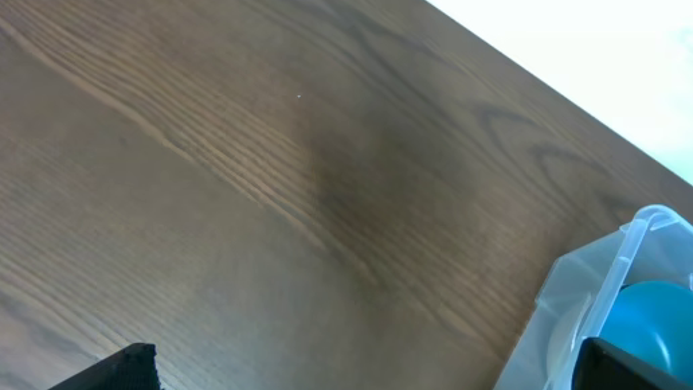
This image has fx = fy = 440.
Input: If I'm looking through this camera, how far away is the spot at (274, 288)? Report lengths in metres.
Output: 0.422 m.
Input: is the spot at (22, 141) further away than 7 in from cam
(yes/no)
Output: Yes.
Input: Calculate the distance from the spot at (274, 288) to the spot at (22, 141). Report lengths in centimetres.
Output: 27.5 cm.
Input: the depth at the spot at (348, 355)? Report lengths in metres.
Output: 0.416 m.
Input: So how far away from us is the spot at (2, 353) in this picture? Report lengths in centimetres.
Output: 36.0 cm.
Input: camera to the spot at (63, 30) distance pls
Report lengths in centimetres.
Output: 46.0 cm.
